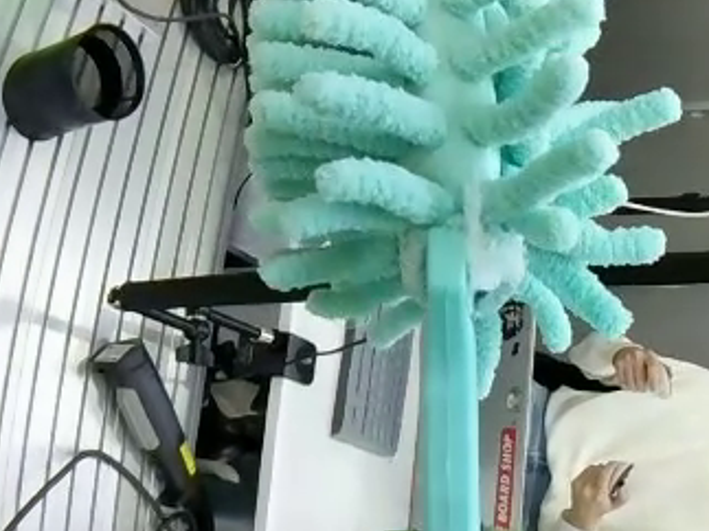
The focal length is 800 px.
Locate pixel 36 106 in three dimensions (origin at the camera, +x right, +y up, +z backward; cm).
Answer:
(-27.1, 14.0, -63.8)

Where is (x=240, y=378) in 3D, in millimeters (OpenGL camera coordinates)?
(-123, -119, -838)

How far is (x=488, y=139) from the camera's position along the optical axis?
13.3 centimetres

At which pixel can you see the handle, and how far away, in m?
(457,490), 0.124 m

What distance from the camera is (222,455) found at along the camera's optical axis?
2.716 feet

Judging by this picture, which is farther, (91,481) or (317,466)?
(317,466)

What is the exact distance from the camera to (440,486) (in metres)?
0.125

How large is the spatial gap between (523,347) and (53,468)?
21.05 inches

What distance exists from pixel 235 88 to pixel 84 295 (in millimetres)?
342

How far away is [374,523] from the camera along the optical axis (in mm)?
937

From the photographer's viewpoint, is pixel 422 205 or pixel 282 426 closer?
pixel 422 205

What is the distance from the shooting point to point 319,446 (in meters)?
0.852

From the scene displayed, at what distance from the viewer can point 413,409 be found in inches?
40.47

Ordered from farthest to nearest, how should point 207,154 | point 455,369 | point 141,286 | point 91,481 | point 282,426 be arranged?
point 207,154 > point 282,426 > point 91,481 > point 141,286 > point 455,369

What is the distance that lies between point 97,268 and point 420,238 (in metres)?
0.655

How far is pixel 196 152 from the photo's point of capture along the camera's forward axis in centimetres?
87.6

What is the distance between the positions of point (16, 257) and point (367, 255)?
0.591 meters

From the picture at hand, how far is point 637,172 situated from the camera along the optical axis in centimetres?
261.4
